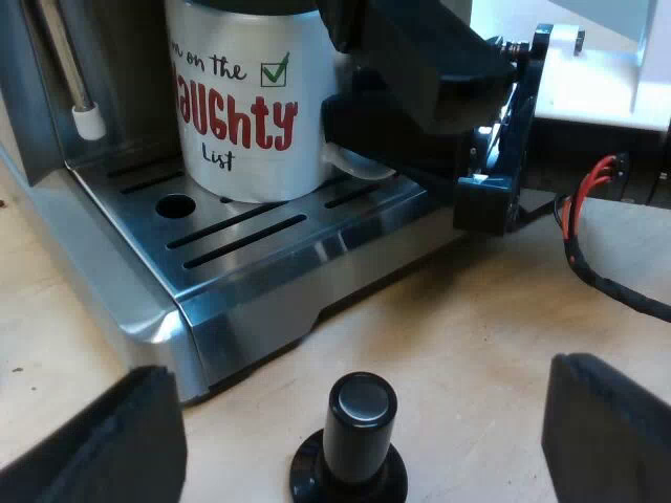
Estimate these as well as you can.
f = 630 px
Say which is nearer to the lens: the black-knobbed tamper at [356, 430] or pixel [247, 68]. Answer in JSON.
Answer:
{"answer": "black-knobbed tamper at [356, 430]"}
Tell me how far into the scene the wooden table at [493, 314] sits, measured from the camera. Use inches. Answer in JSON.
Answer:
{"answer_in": 13.8}
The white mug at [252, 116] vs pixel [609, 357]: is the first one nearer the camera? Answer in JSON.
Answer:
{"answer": true}
